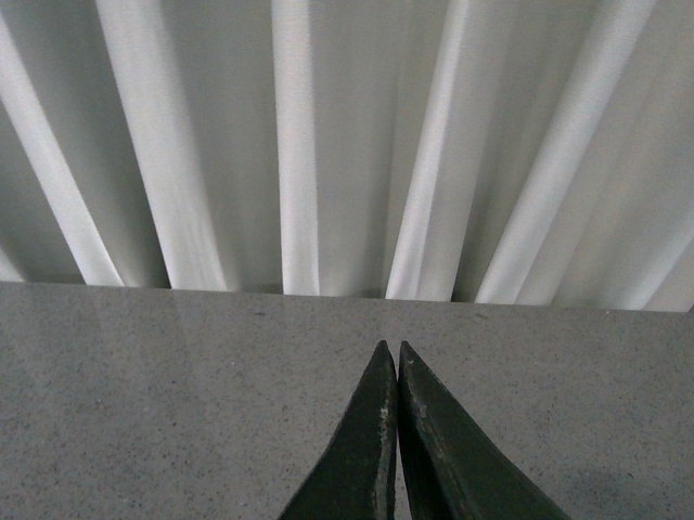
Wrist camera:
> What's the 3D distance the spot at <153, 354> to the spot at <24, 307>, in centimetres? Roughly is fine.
It comes to 21 centimetres.
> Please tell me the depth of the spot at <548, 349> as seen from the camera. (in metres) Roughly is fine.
That's 0.50 metres.
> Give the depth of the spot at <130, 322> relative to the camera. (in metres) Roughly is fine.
About 0.53 metres.
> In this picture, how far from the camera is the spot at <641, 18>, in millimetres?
Approximately 339 millimetres.
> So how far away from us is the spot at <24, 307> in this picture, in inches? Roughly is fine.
That's 22 inches.
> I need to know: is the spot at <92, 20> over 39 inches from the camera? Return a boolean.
False
